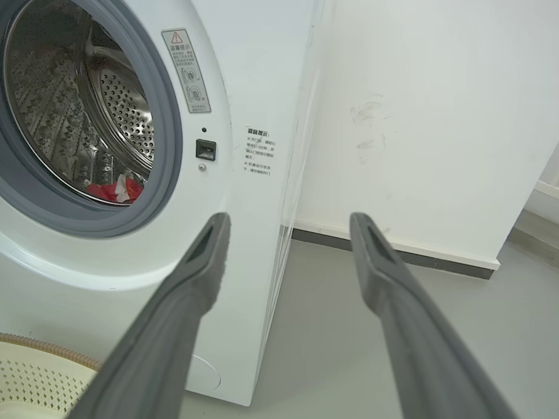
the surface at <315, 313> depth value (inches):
31.4
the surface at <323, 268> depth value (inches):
37.9
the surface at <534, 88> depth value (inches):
28.9
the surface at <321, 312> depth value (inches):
31.6
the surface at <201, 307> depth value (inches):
3.3
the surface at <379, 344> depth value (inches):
28.8
